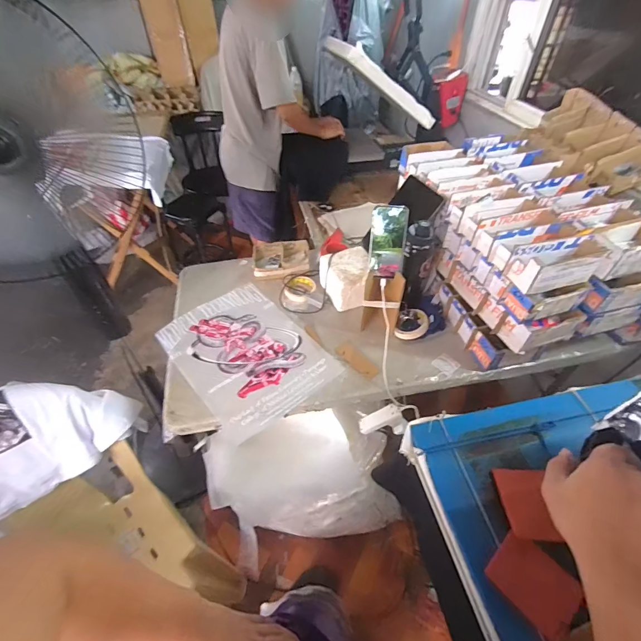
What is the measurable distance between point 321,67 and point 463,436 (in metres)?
2.652

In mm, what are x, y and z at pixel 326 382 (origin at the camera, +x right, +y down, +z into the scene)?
(14, 152, 870)

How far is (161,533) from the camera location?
0.951 meters

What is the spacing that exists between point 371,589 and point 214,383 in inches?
37.73

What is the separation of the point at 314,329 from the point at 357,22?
6.391 ft

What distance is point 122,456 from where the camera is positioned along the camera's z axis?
3.144 ft

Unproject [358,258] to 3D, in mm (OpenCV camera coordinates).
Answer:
(113, -185, 1048)

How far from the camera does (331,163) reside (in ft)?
5.328

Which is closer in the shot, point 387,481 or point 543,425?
point 543,425

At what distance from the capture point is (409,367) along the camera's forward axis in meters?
0.915

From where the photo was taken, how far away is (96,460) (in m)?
0.889

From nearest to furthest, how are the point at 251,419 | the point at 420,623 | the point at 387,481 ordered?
the point at 387,481 < the point at 251,419 < the point at 420,623

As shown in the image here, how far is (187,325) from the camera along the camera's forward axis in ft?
3.340

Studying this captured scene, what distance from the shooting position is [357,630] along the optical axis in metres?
1.156

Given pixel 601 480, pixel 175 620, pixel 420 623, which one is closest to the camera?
pixel 601 480

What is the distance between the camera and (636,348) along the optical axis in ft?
3.285

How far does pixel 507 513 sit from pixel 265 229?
5.378 feet

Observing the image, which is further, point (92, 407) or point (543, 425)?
point (92, 407)

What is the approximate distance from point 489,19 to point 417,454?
1.963m

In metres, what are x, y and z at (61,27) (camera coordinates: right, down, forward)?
(-1.469, -1.662, 1.996)

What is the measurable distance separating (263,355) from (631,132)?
1.203 m

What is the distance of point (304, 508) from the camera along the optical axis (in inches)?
38.43

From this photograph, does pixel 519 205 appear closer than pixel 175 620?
No
